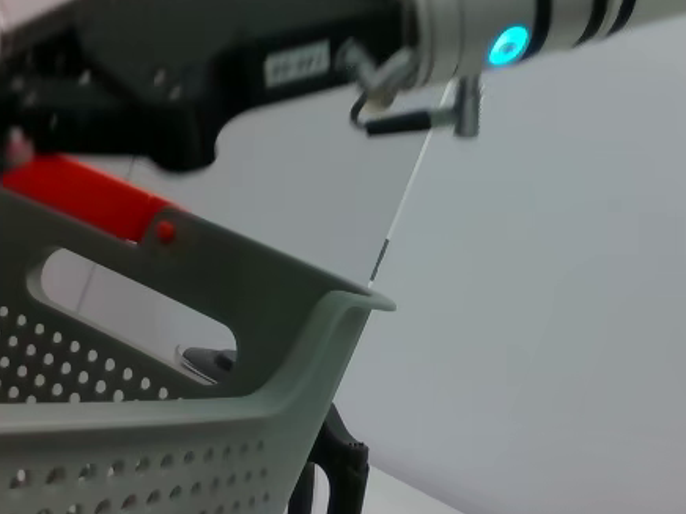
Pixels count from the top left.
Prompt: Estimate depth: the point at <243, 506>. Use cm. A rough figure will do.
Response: Estimated at 30 cm.

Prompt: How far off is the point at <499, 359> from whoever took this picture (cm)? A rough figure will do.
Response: Its depth is about 86 cm.

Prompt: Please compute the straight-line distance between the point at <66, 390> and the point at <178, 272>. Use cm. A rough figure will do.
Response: Close to 7 cm.

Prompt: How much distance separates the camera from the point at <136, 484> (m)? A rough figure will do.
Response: It's 0.24 m away.

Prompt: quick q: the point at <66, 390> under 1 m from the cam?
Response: Yes.

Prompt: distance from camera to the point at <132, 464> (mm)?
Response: Close to 237 mm.

